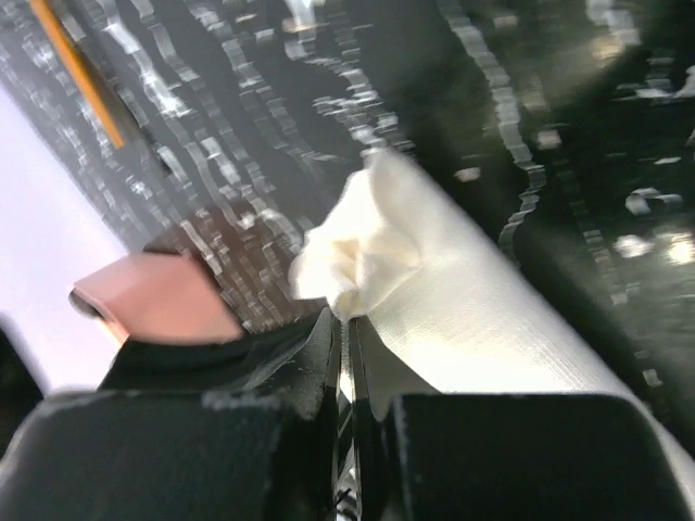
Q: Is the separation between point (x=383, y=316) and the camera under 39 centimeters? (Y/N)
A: Y.
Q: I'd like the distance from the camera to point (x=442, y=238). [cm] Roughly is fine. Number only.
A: 14
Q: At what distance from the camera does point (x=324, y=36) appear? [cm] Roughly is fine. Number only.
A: 14
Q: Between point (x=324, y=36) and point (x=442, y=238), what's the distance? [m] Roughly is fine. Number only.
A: 0.08
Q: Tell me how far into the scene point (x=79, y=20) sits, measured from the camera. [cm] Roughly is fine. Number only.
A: 25
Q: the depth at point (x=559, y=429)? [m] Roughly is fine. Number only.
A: 0.03
